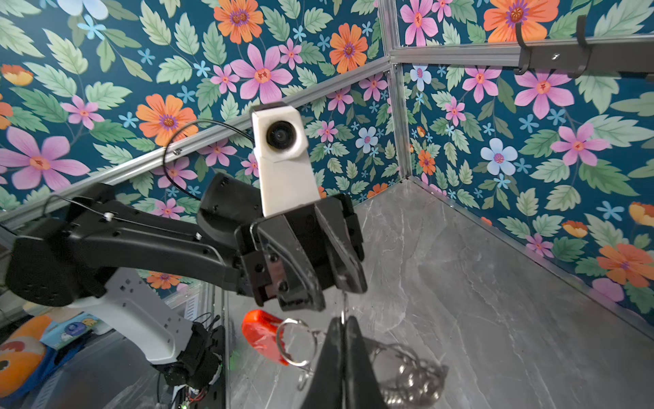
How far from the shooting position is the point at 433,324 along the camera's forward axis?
0.48 meters

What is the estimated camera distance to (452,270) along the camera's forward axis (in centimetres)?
55.4

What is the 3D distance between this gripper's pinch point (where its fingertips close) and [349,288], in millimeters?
69

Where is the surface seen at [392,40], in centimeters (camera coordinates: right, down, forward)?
(14.3, -42.8, 66.8)

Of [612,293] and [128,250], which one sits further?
[612,293]

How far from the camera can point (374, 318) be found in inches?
20.43

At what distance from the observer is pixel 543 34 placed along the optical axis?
37.0cm

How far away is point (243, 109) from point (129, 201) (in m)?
0.37

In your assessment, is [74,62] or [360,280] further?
[74,62]

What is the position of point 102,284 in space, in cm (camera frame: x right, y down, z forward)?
(-31.3, 10.6, 29.9)

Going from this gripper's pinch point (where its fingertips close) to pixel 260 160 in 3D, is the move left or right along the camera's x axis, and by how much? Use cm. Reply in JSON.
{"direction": "left", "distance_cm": 6.4}

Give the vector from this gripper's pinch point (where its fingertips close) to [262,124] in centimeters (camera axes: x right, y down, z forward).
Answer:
(-5.6, -9.9, 6.8)

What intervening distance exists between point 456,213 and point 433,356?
1.257ft

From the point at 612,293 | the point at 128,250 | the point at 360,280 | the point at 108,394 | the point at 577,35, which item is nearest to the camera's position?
the point at 360,280

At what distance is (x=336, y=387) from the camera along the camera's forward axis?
0.06 metres

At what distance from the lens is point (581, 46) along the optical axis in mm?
300

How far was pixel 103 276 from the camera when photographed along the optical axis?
300mm

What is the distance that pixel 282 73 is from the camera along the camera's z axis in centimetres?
61.7

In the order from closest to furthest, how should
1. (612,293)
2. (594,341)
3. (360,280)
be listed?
1. (360,280)
2. (594,341)
3. (612,293)

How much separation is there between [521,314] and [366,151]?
593mm

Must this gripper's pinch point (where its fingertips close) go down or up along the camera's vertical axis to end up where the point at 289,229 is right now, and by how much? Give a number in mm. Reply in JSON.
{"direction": "up", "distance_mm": 29}

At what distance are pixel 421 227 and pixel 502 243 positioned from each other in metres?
0.20

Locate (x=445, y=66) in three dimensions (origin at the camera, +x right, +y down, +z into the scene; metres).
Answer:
(0.250, -0.301, 0.565)

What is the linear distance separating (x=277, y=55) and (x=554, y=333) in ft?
2.67

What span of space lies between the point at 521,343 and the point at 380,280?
11.24 inches

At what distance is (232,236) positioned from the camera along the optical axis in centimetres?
24.1
